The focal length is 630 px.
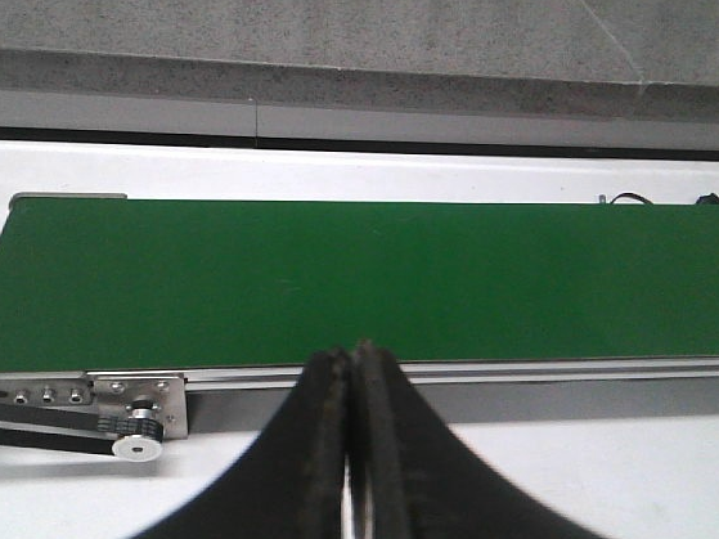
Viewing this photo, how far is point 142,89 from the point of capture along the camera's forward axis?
1.865 feet

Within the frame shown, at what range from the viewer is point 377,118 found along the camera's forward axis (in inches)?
24.42

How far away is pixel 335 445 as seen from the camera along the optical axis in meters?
0.085

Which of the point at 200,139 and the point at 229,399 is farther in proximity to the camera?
the point at 200,139

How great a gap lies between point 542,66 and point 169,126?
36.8cm

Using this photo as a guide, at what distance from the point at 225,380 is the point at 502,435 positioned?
0.193 meters

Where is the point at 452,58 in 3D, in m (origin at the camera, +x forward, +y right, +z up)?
(0.605, 0.089, 0.204)

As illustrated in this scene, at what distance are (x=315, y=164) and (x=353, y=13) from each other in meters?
0.171

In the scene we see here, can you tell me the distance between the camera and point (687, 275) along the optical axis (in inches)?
18.21

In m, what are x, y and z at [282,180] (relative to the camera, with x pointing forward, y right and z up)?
(0.597, -0.074, 0.085)

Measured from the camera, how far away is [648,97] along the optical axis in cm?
62.1

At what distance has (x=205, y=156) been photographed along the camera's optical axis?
2.003 feet

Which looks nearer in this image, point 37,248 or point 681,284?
point 37,248

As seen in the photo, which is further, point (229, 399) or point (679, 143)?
point (679, 143)

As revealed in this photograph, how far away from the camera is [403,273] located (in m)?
0.433

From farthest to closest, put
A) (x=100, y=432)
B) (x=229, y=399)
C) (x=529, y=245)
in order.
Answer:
(x=529, y=245)
(x=229, y=399)
(x=100, y=432)

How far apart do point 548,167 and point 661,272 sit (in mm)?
227

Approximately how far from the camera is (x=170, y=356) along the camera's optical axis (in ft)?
1.198

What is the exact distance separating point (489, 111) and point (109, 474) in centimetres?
45.9

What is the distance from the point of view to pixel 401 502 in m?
0.071

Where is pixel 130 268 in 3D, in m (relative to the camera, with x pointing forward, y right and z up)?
(0.408, -0.149, 0.001)

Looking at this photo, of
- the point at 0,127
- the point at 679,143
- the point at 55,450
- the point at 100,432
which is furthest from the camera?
the point at 679,143

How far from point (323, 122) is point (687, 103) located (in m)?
0.361
